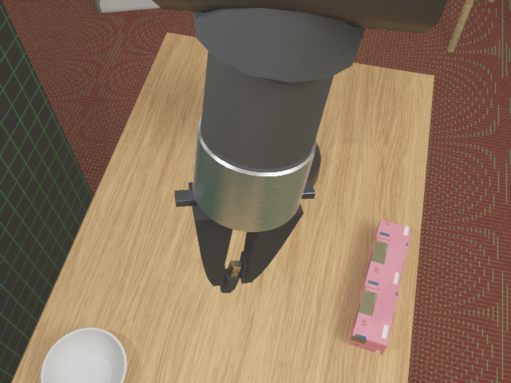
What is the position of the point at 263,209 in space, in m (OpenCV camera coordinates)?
(0.004, 0.010, 0.332)

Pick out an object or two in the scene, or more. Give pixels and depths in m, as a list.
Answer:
- plug [231,277]: 0.435 m

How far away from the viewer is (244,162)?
0.31 meters

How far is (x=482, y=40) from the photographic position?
2366 mm

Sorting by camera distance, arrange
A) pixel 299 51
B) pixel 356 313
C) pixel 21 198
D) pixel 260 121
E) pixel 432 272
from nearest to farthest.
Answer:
pixel 299 51
pixel 260 121
pixel 356 313
pixel 21 198
pixel 432 272

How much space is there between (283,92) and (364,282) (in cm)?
54.8

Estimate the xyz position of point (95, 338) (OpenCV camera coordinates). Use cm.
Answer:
(-21.0, 19.3, 74.4)

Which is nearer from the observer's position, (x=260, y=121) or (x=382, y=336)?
(x=260, y=121)

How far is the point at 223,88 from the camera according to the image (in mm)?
284

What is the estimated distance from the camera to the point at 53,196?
4.887 ft

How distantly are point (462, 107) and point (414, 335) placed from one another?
0.94 meters

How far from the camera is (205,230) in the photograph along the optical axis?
1.203 ft

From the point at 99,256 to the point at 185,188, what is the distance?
0.545ft

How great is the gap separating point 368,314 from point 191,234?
28.3 cm

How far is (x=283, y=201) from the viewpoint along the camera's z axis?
334mm

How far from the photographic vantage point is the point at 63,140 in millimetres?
1487

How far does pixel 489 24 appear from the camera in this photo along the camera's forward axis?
2.42m

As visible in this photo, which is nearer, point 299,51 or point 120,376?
point 299,51
